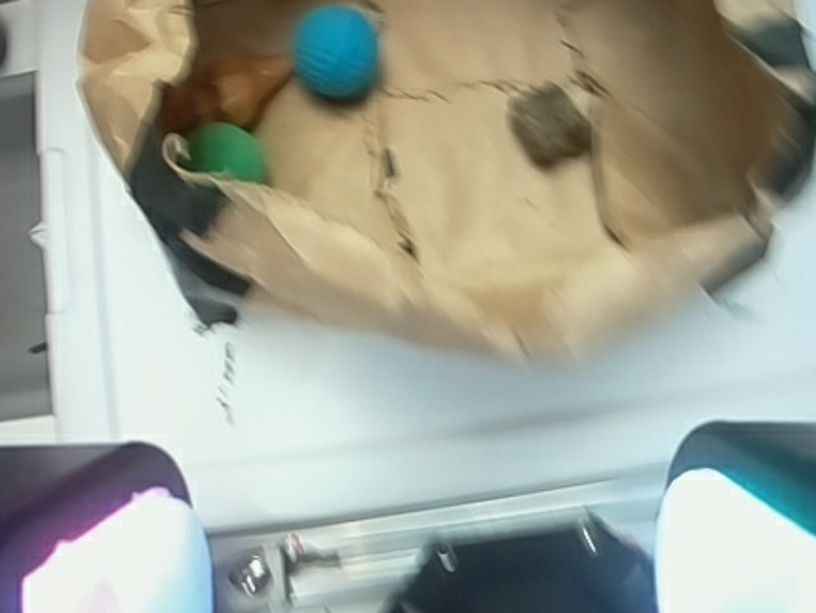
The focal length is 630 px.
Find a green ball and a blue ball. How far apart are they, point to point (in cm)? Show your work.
Green ball: pixel (223, 151), depth ≈ 27.2 cm
Blue ball: pixel (337, 40), depth ≈ 27.5 cm
Gap in the image plane ≈ 7.0 cm
Depth gap = 27.5 - 27.2 = 0.3 cm
Distance = √(gap in the image plane² + depth gap²) = √(7.0² + 0.3²) = 7.0 cm
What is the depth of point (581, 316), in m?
0.167
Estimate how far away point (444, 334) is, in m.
0.170
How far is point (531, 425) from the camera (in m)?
0.281
